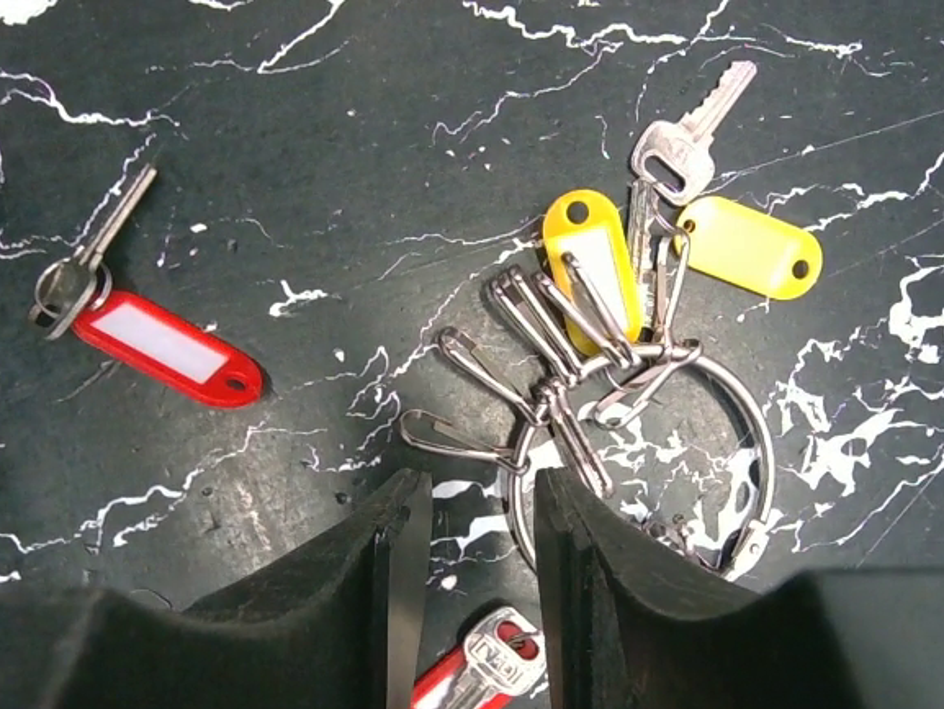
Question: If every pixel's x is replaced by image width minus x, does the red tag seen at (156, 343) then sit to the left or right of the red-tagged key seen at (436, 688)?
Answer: Right.

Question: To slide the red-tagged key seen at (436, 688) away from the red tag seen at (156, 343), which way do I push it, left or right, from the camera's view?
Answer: Right.

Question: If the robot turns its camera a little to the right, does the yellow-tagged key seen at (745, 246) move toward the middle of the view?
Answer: Yes.

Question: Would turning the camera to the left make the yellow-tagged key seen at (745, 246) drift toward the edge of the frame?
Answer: Yes.

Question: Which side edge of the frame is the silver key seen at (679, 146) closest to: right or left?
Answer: Right.

